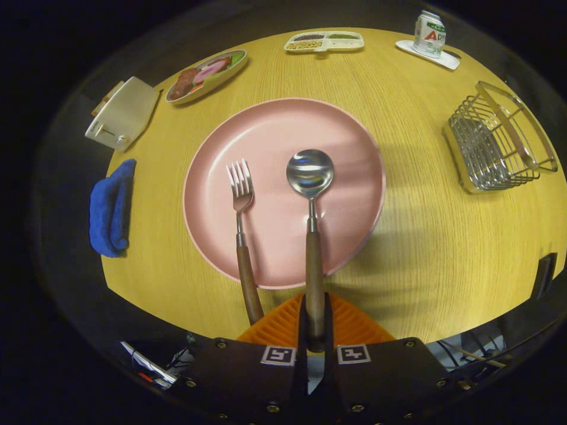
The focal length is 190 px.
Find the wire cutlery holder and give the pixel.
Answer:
(492, 139)

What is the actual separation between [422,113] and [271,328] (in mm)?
279

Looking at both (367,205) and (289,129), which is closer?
(367,205)

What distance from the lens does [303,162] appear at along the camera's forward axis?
162mm

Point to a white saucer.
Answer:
[447,61]

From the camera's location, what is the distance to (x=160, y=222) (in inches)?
8.77

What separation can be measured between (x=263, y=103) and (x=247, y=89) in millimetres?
116

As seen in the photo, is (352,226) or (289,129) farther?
(289,129)

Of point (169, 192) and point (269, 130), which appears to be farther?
point (169, 192)

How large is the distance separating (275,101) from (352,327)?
0.752 ft

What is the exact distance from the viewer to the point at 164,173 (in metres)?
0.24

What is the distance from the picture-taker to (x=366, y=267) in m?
0.14

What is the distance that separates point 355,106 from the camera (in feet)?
0.58

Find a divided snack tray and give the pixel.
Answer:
(323, 41)

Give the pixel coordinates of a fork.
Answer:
(241, 200)

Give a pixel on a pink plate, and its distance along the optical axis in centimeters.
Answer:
(336, 136), 16.5 centimeters

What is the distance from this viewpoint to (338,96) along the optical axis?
0.18 meters

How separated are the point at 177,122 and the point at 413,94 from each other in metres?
0.38

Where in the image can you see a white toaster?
[123, 113]

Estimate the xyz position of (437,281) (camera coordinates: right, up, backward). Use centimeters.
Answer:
(13.1, -7.1, -11.4)

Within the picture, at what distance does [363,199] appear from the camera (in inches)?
5.77

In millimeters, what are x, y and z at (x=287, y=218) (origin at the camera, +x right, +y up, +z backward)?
(3, -5, -164)

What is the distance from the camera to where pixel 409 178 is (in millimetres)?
143
